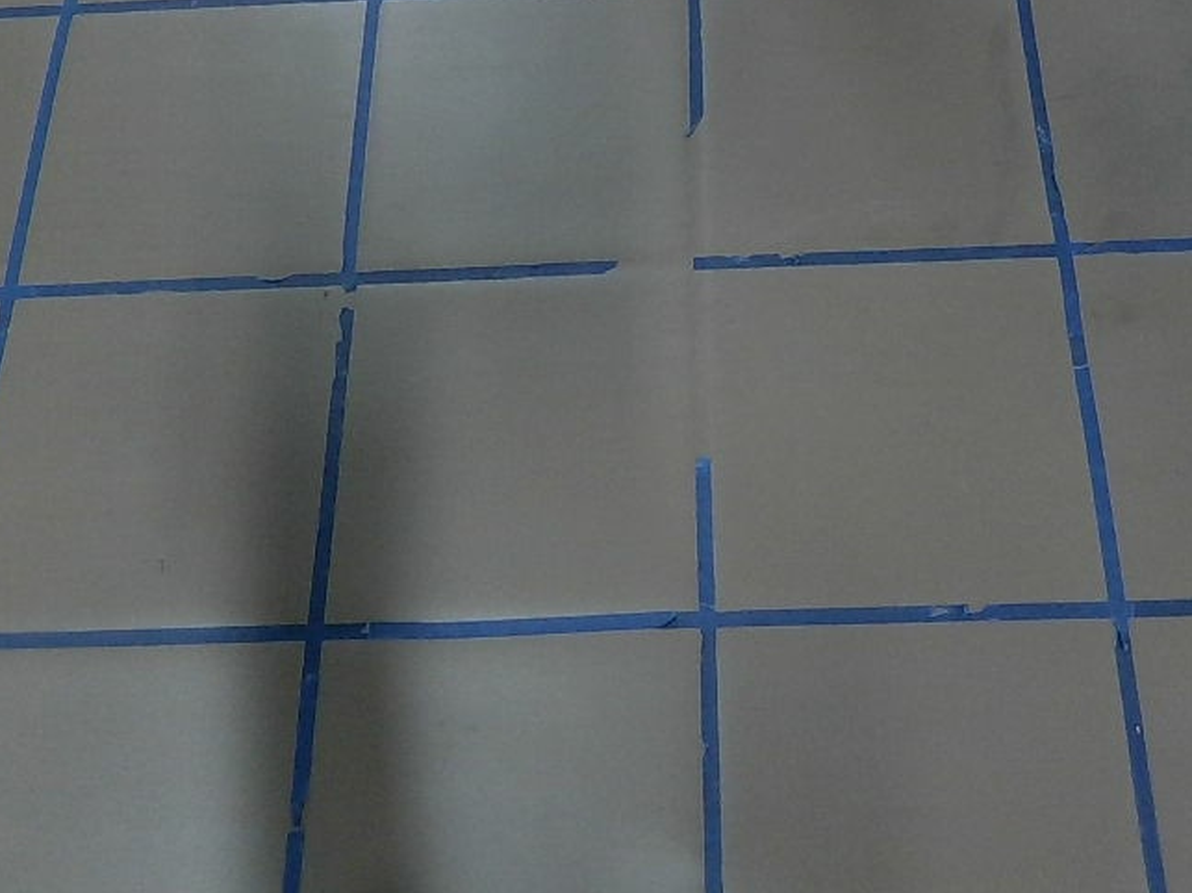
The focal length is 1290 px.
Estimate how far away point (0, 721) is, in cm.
78.2
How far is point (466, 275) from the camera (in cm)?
89.0
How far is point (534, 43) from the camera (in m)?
0.97
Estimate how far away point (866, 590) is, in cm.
78.9
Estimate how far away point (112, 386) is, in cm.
87.0
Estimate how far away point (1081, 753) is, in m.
0.74
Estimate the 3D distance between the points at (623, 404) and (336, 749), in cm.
27.0
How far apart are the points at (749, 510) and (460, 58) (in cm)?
40.2
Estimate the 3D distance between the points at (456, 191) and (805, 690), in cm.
41.2
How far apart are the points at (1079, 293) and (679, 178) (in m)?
0.28
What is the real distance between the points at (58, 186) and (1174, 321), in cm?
78.6
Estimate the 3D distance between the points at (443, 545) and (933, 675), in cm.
30.9
